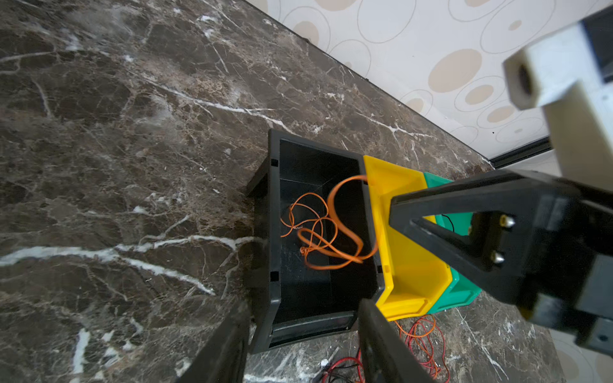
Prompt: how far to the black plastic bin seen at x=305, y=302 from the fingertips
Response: Approximately 16.2 cm.

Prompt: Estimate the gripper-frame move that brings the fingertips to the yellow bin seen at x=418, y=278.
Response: 15.9 cm right, 14.3 cm down and 14.9 cm forward.

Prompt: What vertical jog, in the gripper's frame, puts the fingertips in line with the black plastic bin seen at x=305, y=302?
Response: 12.5 cm down.

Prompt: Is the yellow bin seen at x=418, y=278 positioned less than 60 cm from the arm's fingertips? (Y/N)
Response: Y.

